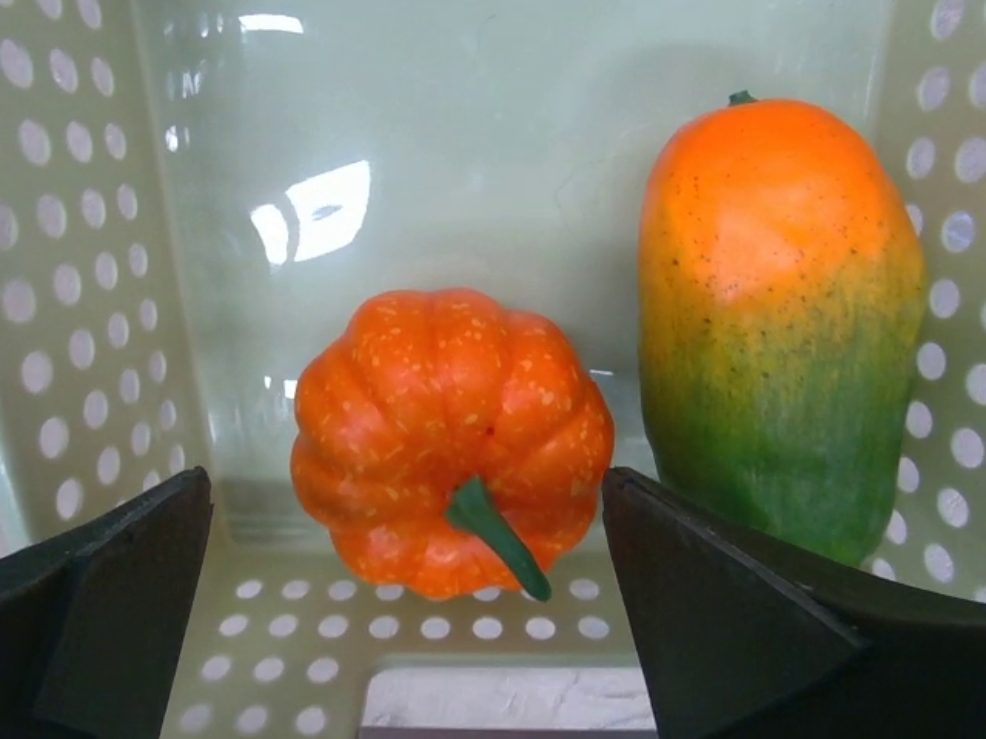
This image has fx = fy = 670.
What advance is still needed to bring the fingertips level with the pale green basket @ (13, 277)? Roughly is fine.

21 mm.

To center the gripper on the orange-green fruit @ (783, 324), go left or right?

Right.

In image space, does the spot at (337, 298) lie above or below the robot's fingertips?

Above.

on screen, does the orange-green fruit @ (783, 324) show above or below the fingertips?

Above.

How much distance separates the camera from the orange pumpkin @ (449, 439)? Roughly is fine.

150 mm.

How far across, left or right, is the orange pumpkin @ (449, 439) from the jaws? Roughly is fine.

10 mm right.

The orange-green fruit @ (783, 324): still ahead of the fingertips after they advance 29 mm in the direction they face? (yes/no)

No.

